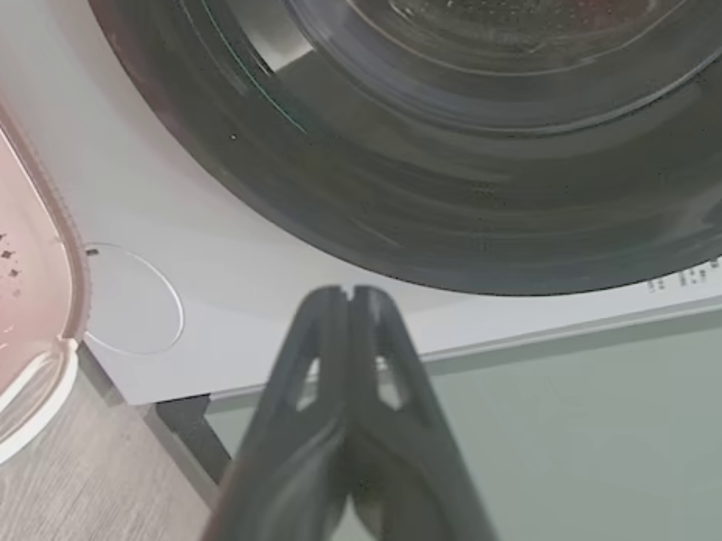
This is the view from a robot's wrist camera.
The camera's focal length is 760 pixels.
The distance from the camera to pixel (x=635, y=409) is 24 inches.
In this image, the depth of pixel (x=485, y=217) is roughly 19 inches.
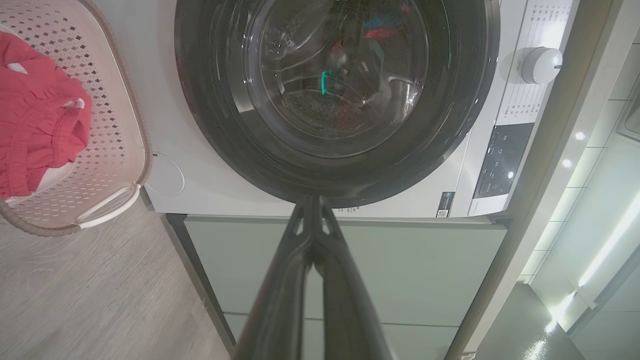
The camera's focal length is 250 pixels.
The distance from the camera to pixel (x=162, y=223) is 28 inches.
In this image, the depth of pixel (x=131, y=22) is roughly 16 inches.
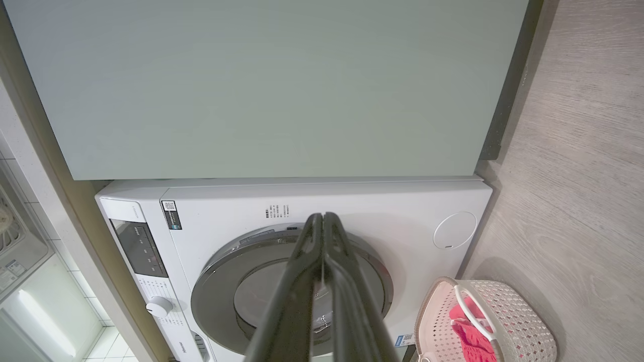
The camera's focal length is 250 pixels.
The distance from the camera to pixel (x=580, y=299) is 16 inches.
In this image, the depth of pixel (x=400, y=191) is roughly 21 inches.
